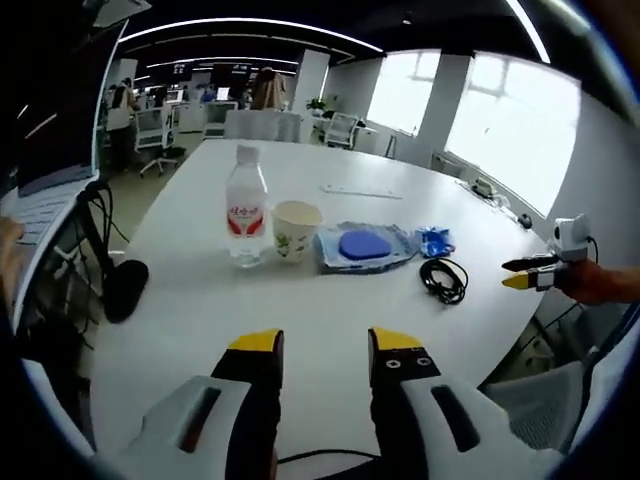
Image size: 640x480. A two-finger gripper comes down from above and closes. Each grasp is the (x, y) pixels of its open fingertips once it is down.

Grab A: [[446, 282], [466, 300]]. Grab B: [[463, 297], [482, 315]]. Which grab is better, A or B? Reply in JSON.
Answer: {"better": "A", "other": "misses"}

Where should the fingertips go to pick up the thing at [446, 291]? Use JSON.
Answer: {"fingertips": [[413, 268], [436, 278]]}

